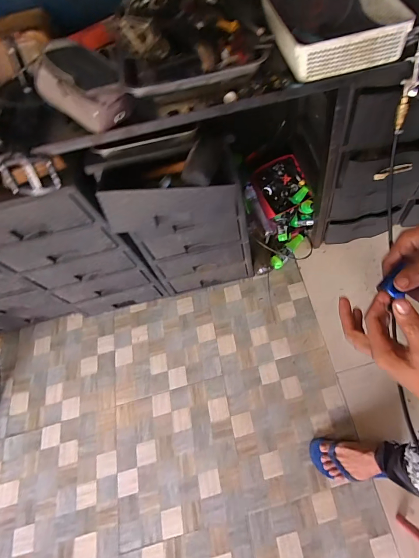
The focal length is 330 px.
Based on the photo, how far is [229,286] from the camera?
141.3cm

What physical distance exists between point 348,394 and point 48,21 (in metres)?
1.395

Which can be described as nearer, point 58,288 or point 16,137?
point 16,137

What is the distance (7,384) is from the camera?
144.8cm

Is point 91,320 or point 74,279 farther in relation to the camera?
point 91,320

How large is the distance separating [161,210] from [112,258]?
15.13 inches

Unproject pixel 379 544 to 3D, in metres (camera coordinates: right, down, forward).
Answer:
(0.501, 0.740, 1.033)

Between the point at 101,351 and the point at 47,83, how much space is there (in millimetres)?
1023

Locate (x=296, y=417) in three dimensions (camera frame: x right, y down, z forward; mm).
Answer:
(313, 454, 1193)

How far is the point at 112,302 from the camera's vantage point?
4.644 ft

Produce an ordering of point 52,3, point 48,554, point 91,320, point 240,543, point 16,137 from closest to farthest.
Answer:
point 16,137 → point 52,3 → point 240,543 → point 48,554 → point 91,320

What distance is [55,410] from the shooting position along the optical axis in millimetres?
1382

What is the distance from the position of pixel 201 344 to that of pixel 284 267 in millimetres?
455

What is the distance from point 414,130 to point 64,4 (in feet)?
3.157

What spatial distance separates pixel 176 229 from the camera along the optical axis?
102.3cm

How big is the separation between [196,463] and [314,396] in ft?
1.466

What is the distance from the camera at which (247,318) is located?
1356mm

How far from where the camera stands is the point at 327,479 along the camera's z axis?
3.621ft

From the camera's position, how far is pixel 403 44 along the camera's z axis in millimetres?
533

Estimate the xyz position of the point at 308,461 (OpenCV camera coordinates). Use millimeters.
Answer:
(331, 564, 1137)

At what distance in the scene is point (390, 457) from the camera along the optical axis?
0.935 m

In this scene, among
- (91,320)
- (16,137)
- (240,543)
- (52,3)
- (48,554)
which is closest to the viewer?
(16,137)

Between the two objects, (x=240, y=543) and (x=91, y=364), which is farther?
(x=91, y=364)
